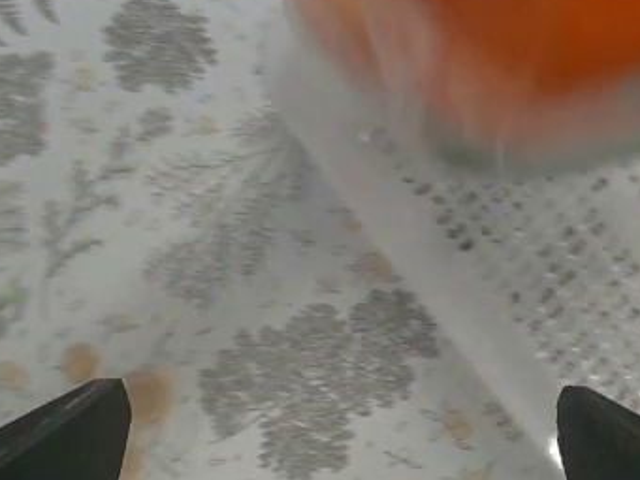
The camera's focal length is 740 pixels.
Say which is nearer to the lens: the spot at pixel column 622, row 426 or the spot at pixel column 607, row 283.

spot at pixel column 622, row 426

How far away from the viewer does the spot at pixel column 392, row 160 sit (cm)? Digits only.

41.1

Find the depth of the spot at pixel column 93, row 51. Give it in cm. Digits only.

42.1

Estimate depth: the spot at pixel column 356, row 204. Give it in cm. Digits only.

40.7

